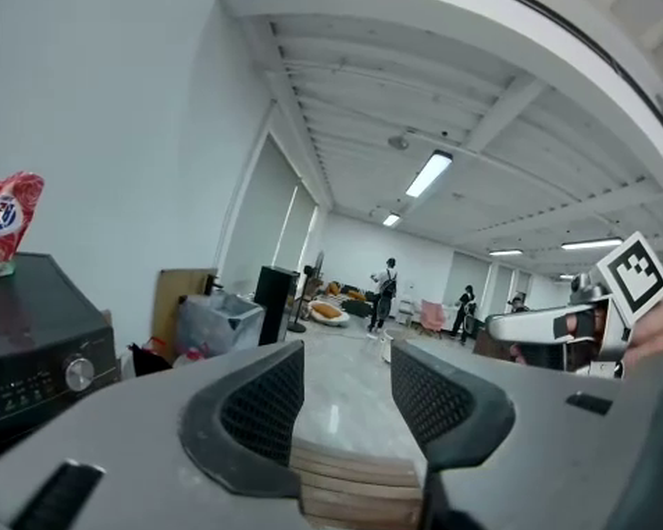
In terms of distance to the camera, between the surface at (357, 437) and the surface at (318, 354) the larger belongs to the surface at (318, 354).
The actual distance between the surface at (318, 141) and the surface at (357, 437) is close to 3.5 metres.
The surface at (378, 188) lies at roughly 3.8 metres from the camera.
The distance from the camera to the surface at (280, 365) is 0.1 metres.
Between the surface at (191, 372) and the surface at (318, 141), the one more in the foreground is the surface at (191, 372).
